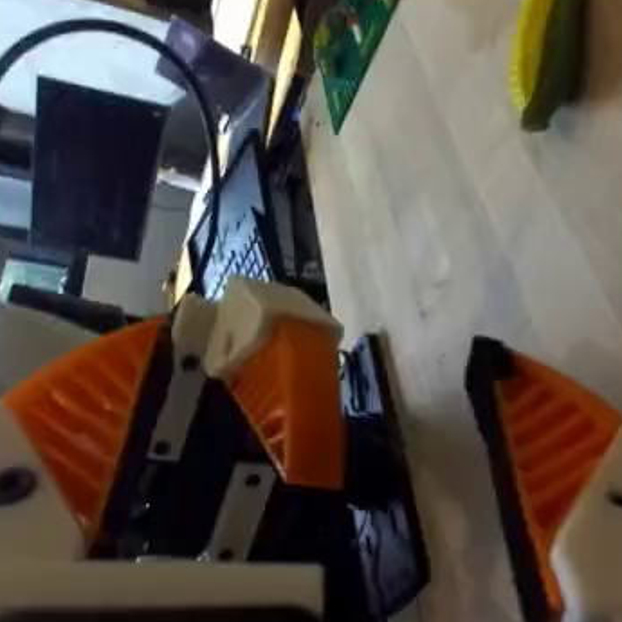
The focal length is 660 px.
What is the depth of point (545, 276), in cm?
34.5
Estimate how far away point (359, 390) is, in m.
0.520
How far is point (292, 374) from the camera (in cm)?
21.1
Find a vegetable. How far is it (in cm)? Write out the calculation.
Position in the image: (545, 54)
Endpoints: (510, 57), (582, 62)
Size in pixels = √((582 - 510)² + (62 - 57)²) = 72 px
True size ≈ 3.7 cm
Distance from the camera = focal length × true size / size in pixels = 660 × 3.7 / 72 = 33.9 cm
